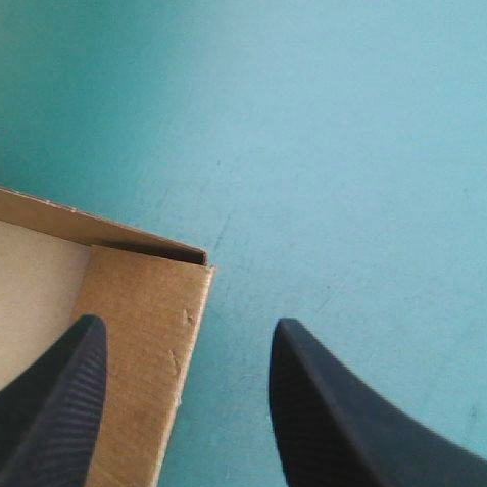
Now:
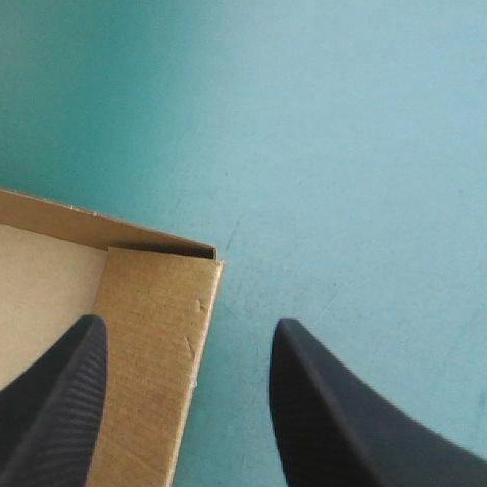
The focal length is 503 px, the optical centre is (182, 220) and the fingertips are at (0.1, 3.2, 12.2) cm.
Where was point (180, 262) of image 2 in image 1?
[167, 267]
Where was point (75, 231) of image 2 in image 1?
[53, 225]
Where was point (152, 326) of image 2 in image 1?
[136, 335]
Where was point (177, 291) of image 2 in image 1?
[163, 298]
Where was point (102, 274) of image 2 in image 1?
[84, 273]
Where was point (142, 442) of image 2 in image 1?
[122, 462]
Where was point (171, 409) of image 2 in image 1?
[153, 429]
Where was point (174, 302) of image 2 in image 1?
[159, 311]
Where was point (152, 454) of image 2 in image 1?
[132, 476]
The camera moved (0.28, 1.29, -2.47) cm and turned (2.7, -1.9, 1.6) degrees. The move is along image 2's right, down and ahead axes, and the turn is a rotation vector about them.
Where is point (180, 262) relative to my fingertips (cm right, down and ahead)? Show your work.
Same point in image 1: (167, 267)
Lens distortion: small
With the camera's turn undone = (167, 267) rotated by (-2.7, 1.9, -1.6) degrees = (185, 291)
Disparity in y = 291 - 262 = 29 px
Pixels from centre = 291 - 220 = 71 px
Depth = (focal length × move down - pixels from centre × move ahead) / disparity = (503 × 1.29 - 71 × (-2.47)) / 29 = (648.87 - (-175.37)) / 29 = 824.24 / 29 = 28.4 cm
Right of the camera = (x - centre x) × depth / focal length = (180 - 182) × 28.4 / 503 = -0.1 cm
Down from the camera = (y - centre y) × depth / focal length = (262 - 220) × 28.4 / 503 = 2.4 cm
From the fingertips = (right, down, depth) - fingertips = (-0.1, 2.4, 28.4) - (0.1, 3.2, 12.2) = (-0.2, -0.8, 16.2) cm
Between the fingers? no
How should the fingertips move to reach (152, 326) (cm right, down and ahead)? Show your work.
Same point in image 1: (136, 335)
Lens distortion: small
With the camera's turn undone = (136, 335) rotated by (-2.7, 1.9, -1.6) degrees = (156, 361)
Disparity in y = 361 - 326 = 35 px
Pixels from centre = 361 - 220 = 141 px
Depth = (focal length × move down - pixels from centre × move ahead) / disparity = (503 × 1.29 - 141 × (-2.47)) / 35 = (648.87 - (-348.27)) / 35 = 997.14 / 35 = 28.5 cm
Right of the camera = (x - centre x) × depth / focal length = (152 - 182) × 28.5 / 503 = -1.7 cm
Down from the camera = (y - centre y) × depth / focal length = (326 - 220) × 28.5 / 503 = 6.0 cm
From the fingertips = (right, down, depth) - fingertips = (-1.7, 6.0, 28.5) - (0.1, 3.2, 12.2) = (-1.8, 2.8, 16.3) cm
Between the fingers? no
